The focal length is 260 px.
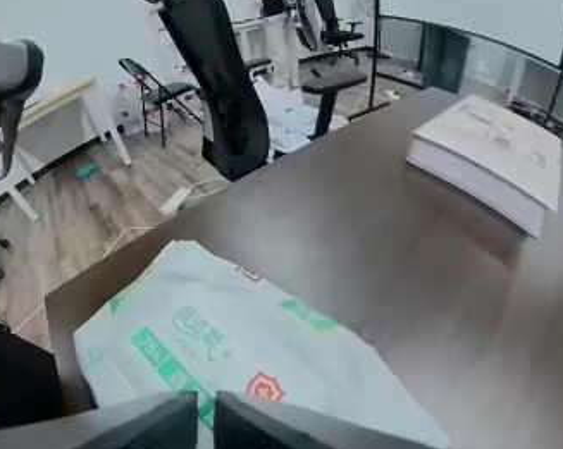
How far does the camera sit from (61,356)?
0.139 metres

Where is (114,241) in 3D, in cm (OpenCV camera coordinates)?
(-95.8, 7.7, 130.2)

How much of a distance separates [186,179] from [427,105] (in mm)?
1571

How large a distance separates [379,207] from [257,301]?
0.174m

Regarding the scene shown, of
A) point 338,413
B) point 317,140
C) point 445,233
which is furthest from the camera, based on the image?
point 317,140

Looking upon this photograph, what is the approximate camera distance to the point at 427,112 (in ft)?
1.480

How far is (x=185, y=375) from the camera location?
99mm

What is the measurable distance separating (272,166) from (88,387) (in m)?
0.293

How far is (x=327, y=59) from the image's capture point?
399.5 cm

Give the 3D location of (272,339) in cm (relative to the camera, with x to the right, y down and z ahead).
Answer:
(-0.2, 5.5, 11.8)

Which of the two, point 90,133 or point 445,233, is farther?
point 90,133

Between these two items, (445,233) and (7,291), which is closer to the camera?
(445,233)

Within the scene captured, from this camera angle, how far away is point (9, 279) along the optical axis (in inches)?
42.04

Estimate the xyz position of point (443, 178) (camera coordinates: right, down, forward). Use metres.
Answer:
(0.188, -0.057, 0.299)

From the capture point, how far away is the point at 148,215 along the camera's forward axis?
146.5 centimetres

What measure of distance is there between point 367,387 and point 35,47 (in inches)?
8.84

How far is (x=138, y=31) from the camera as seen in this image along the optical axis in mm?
2123

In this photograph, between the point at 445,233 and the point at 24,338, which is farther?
the point at 24,338

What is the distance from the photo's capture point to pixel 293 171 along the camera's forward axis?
0.308 meters

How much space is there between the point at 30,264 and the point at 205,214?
1.793m

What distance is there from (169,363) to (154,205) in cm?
164.0

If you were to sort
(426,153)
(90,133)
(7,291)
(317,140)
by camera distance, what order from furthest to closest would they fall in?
(90,133), (7,291), (317,140), (426,153)

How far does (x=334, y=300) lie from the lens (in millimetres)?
187
